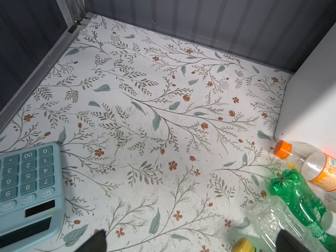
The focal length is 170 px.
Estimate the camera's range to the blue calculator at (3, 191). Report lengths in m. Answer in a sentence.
The depth is 0.228m.
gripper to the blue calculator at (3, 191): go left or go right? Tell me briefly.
Left for the blue calculator at (3, 191).
